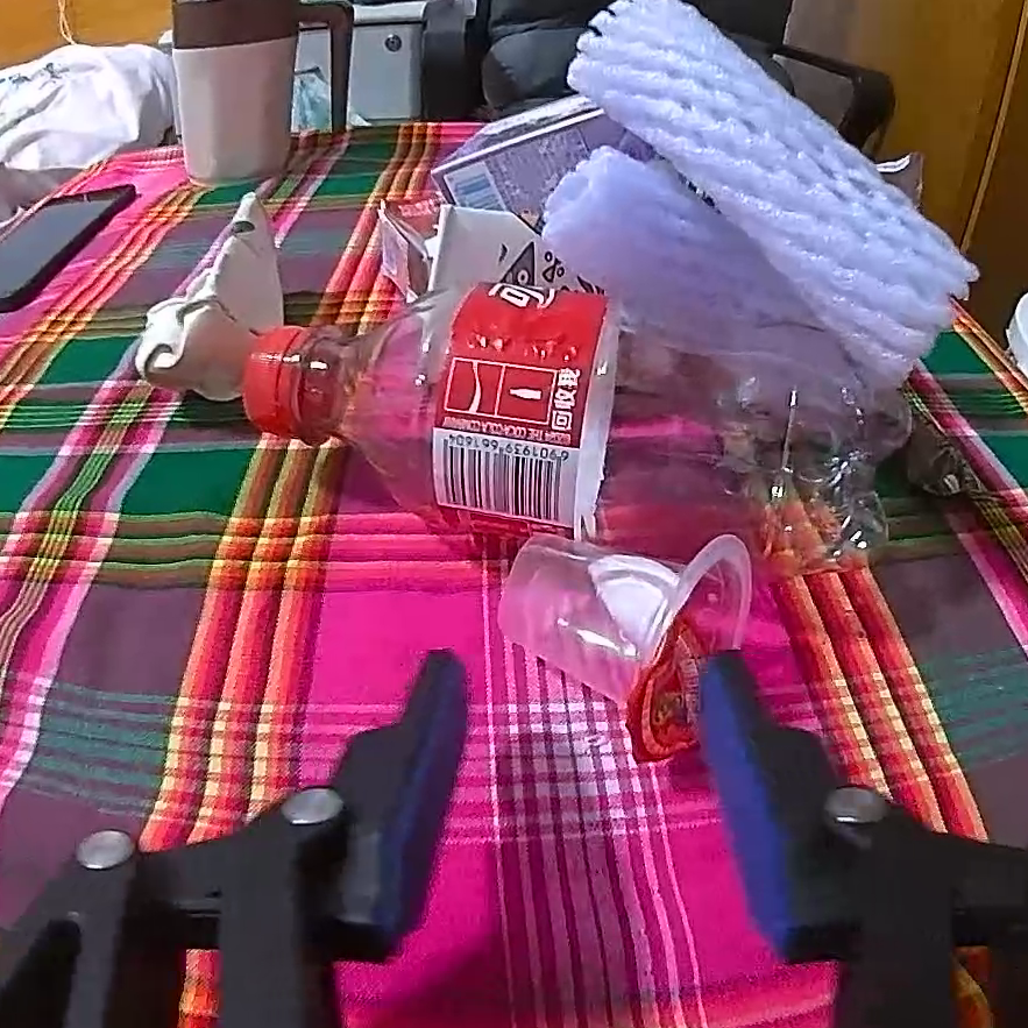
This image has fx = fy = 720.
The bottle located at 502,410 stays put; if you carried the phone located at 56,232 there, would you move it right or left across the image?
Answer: right
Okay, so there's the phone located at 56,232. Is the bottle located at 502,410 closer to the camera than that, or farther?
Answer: closer
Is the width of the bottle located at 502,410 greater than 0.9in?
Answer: yep
